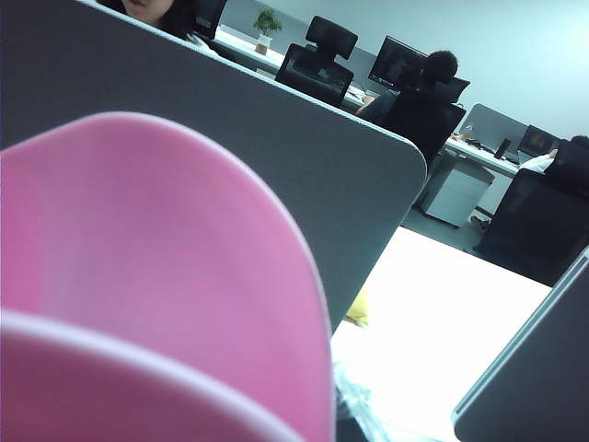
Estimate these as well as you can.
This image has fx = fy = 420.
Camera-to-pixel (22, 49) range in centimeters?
About 36.0 cm.
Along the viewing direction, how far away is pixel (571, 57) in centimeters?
About 400.0 cm.
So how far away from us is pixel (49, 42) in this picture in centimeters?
About 35.6 cm.
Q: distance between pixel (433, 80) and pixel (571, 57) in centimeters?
About 235.4 cm.
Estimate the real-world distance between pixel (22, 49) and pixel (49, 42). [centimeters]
About 2.6 cm.
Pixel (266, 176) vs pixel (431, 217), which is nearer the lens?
Pixel (266, 176).
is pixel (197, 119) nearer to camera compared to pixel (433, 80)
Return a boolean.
True
